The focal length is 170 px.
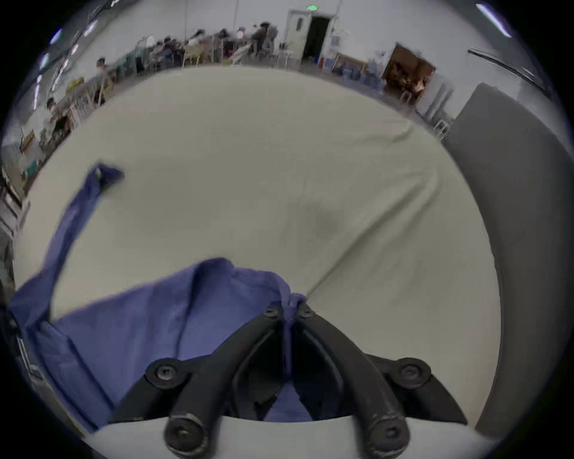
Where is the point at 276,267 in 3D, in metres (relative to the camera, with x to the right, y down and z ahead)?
(-0.011, 0.040, 0.179)

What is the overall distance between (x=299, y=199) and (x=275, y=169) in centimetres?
6.8

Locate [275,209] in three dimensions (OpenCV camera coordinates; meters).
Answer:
(-0.014, -0.025, 0.216)

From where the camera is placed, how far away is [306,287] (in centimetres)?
17.2

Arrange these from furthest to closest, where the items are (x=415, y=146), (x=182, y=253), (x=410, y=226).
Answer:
(x=415, y=146), (x=410, y=226), (x=182, y=253)

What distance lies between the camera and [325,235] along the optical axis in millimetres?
207

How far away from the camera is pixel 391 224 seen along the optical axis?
0.233 metres

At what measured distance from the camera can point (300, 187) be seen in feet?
0.793

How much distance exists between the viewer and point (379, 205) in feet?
0.816

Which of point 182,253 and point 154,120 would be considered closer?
point 182,253

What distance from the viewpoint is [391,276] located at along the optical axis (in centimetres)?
19.0

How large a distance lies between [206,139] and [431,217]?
47.7cm

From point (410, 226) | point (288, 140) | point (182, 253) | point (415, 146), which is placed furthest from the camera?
point (415, 146)

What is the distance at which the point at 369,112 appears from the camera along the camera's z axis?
0.543 meters

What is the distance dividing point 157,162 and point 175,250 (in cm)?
19.4

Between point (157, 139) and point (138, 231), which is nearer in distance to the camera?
point (138, 231)

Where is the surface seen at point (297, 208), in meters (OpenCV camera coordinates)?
(0.014, -0.028, 0.222)

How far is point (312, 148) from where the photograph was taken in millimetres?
301

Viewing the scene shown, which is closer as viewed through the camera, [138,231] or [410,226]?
[138,231]

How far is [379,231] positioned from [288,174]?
6.30 inches

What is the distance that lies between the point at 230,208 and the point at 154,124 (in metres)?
0.411

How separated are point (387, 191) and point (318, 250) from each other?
0.631 feet

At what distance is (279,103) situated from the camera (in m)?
0.425
